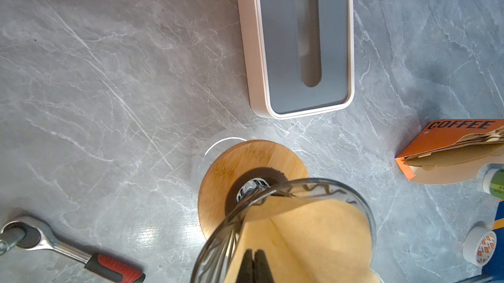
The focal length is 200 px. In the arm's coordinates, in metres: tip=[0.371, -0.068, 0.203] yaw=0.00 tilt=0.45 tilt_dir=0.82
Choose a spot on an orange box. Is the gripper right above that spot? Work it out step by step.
Orange box: at (446, 155)
Spot straight below the gripper: (224, 203)
Gap right in the image ≈ 0.395 m
Gap up in the image ≈ 0.004 m
Image right, in the arm's axes = (cos(yaw), sin(yaw)) = (cos(0.00), sin(0.00)) = (1.000, 0.000)
Image up, in the arm's axes = (-sin(yaw), cos(yaw)) = (0.000, 1.000)
Move = gap right × image right + gap up × image up = 0.395 × (1.000, 0.000) + 0.004 × (0.000, 1.000) = (0.395, 0.004) m
New position = tip + move = (0.371, -0.068) + (0.395, 0.004) = (0.766, -0.064) m
Distance to move = √(0.395² + 0.004²) = 0.395 m
Lined up (within 0.02 m)? 0.395 ≥ 0.02, so no
